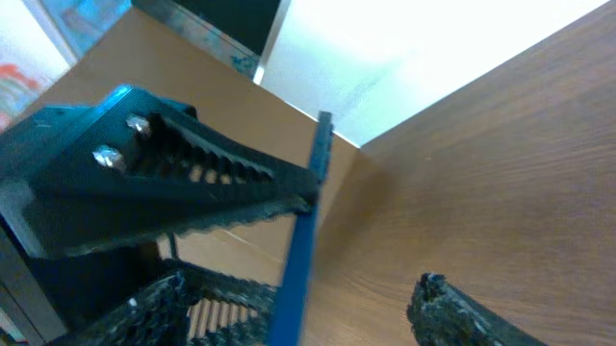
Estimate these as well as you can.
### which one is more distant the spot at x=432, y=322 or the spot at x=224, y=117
the spot at x=224, y=117

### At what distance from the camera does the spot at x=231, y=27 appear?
841 mm

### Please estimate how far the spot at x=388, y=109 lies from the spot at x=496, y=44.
280 mm

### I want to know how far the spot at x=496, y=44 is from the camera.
486 mm

